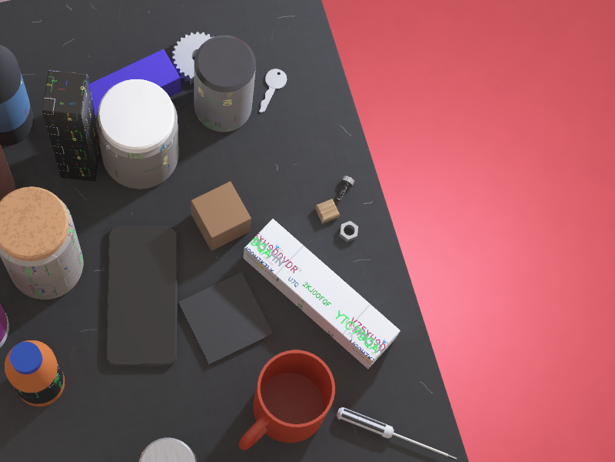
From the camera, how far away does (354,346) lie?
4.597 ft

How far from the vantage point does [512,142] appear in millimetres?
2326

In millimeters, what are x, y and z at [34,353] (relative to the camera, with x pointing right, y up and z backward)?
(-265, -119, -1278)

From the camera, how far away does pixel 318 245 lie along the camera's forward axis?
4.826 ft

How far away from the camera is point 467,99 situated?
2.345m

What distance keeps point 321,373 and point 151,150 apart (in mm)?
293

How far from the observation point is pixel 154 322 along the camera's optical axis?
1421 millimetres

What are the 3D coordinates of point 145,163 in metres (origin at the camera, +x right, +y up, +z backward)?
(-0.172, 0.072, -1.396)

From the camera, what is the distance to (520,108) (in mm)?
2348

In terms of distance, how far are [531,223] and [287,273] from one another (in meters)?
0.961

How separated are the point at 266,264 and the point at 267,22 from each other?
31.2 centimetres

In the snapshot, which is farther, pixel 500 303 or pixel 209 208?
pixel 500 303

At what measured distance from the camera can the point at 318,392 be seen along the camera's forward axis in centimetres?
141.6

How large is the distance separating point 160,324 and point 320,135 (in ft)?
0.949

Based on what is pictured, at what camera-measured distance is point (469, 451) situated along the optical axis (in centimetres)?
215.2

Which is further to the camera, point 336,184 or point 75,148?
point 336,184

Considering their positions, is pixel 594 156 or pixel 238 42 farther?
pixel 594 156
